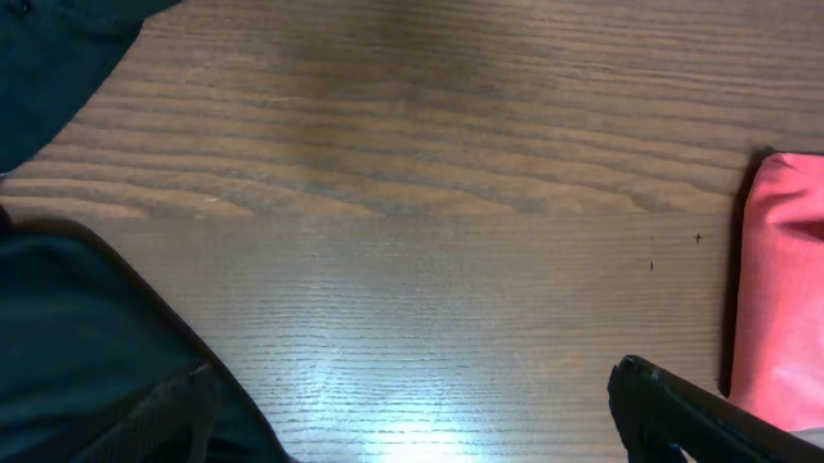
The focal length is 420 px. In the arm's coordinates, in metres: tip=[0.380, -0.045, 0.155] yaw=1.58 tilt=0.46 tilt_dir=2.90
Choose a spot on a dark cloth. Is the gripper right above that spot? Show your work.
Dark cloth: at (67, 37)
Spot straight below the gripper: (379, 284)
Error right in the image ≈ -0.171 m
Error up in the image ≈ 0.135 m
Image right, in the arm's axes = (cos(yaw), sin(yaw)) = (cos(1.58), sin(1.58)) = (-0.009, 1.000)
Image up, in the arm's axes = (-sin(yaw), cos(yaw)) = (-1.000, -0.009)
Move = error right * image right + error up * image up = -0.171 * (-0.009, 1.000) + 0.135 * (-1.000, -0.009) = (-0.133, -0.172) m
New position = tip + move = (0.380, -0.045) + (-0.133, -0.172) = (0.247, -0.217) m
Distance to move = sqrt((-0.133)^2 + (-0.172)^2) = 0.217 m
Lined up (within 0.02 m)? 0.217 >= 0.02, so no
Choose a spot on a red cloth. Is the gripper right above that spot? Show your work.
Red cloth: at (777, 391)
Spot straight below the gripper: (379, 284)
Error right in the image ≈ 0.263 m
Error up in the image ≈ -0.071 m
Image right, in the arm's axes = (cos(yaw), sin(yaw)) = (cos(1.58), sin(1.58)) = (-0.009, 1.000)
Image up, in the arm's axes = (-sin(yaw), cos(yaw)) = (-1.000, -0.009)
Move = error right * image right + error up * image up = 0.263 * (-0.009, 1.000) + (-0.071) * (-1.000, -0.009) = (0.069, 0.264) m
New position = tip + move = (0.380, -0.045) + (0.069, 0.264) = (0.449, 0.219) m
Distance to move = sqrt(0.069^2 + 0.264^2) = 0.273 m
Lined up (within 0.02 m)? 0.273 >= 0.02, so no
